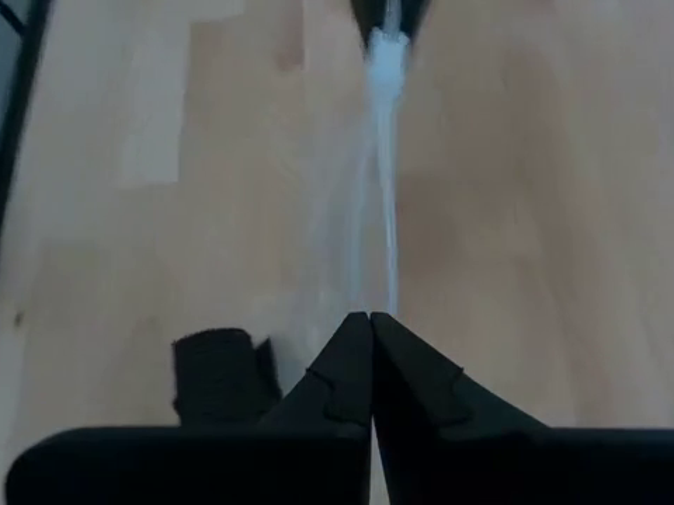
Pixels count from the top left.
the spot at pixel (177, 178) depth value (mm)	289
the spot at pixel (121, 256) depth (mm)	274
the spot at pixel (514, 265) z-depth (mm)	253
direct distance the spot at pixel (591, 156)–the spot at pixel (216, 354) (mm)	238
estimated depth of the spot at pixel (591, 156) (mm)	271
the spot at pixel (304, 185) to the spot at pixel (514, 265) dist (mm)	130
the spot at pixel (21, 142) depth (mm)	310
